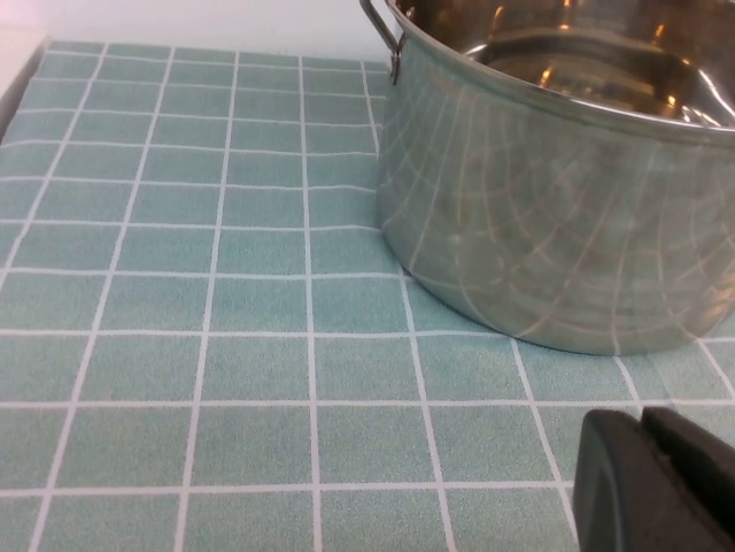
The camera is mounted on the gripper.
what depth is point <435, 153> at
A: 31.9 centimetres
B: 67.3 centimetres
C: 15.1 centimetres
A: 31.9 centimetres
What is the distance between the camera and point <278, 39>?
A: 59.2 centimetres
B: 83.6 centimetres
A: 59.2 centimetres
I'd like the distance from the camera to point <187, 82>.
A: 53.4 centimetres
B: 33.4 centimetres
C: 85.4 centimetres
A: 53.4 centimetres
